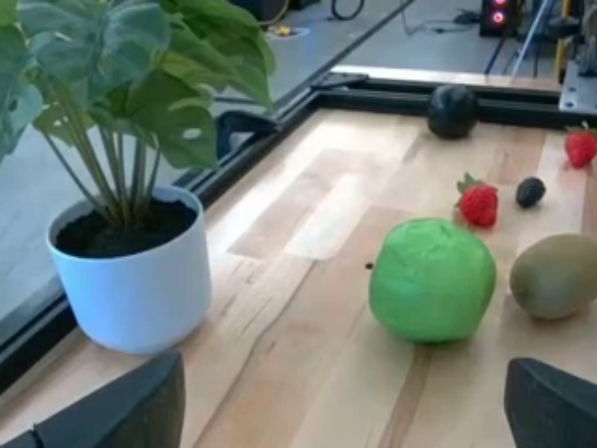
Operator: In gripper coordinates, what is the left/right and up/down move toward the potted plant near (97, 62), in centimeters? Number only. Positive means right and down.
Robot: [-10, -5]
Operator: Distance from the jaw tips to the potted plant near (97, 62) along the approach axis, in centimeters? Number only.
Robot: 19
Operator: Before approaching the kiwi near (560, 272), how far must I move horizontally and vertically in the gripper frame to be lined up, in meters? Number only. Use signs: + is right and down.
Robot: [0.16, 0.07]
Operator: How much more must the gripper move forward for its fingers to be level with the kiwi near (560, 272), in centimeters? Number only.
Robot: 26
